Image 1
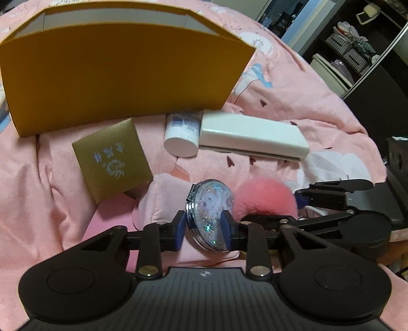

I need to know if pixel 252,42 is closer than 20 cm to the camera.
no

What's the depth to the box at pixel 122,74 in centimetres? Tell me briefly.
16.3 cm from the camera.

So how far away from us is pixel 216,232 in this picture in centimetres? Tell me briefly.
Somewhere near 14.8 cm.

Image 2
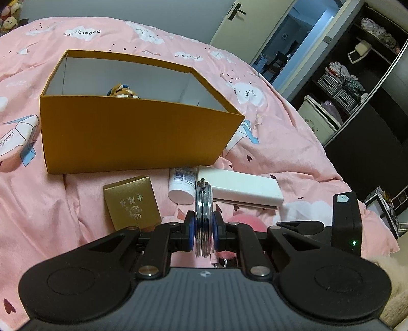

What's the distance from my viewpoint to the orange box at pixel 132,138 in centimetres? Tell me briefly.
The depth is 23.1 cm.

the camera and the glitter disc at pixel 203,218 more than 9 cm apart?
yes

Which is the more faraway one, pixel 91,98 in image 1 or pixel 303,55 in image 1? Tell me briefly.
Pixel 303,55 in image 1 is further away.

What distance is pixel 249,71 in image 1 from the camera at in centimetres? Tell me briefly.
About 34.9 cm.

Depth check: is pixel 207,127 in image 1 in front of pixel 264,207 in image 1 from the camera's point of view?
no

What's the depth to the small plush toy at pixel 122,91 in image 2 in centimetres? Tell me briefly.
27.3 cm or so.

